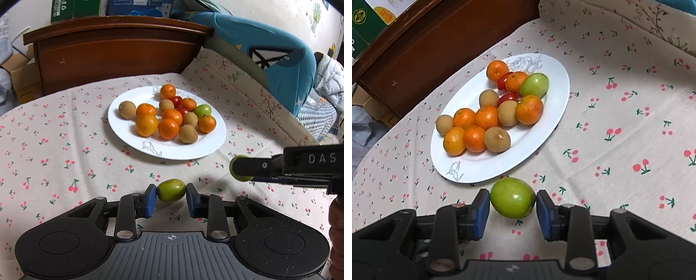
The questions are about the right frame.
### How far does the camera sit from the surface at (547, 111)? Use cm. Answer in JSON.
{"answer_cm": 24.7}

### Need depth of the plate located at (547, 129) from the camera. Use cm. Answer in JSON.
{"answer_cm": 23.0}

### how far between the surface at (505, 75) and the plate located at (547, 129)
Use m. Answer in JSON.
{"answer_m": 0.117}

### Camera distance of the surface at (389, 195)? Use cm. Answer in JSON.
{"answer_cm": 33.2}

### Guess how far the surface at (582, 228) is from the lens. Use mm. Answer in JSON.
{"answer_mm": 79}

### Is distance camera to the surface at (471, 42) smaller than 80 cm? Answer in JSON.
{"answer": true}

